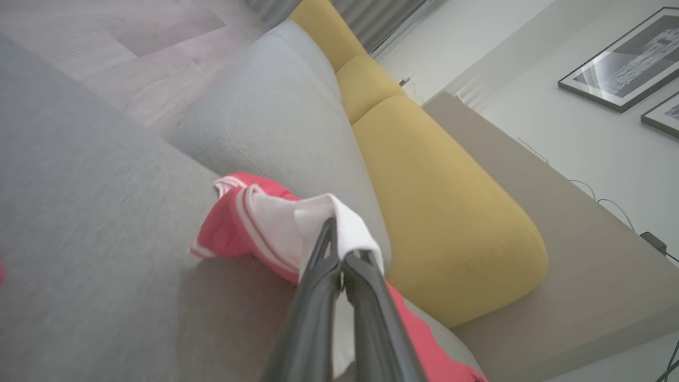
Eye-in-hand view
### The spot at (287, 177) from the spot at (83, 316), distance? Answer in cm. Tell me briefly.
Going straight from the spot at (287, 177) to the spot at (83, 316) covers 36.8 centimeters.

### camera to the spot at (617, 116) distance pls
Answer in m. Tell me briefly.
Seen from the camera, the spot at (617, 116) lies at a depth of 1.114 meters.

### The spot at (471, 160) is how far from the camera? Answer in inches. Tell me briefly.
The spot at (471, 160) appears at a camera distance of 34.4 inches.

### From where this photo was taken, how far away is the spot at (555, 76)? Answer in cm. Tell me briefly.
The spot at (555, 76) has a depth from the camera of 148.2 centimeters.

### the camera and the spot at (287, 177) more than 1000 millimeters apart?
no

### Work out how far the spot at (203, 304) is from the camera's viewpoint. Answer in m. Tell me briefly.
The distance from the camera to the spot at (203, 304) is 0.182 meters.

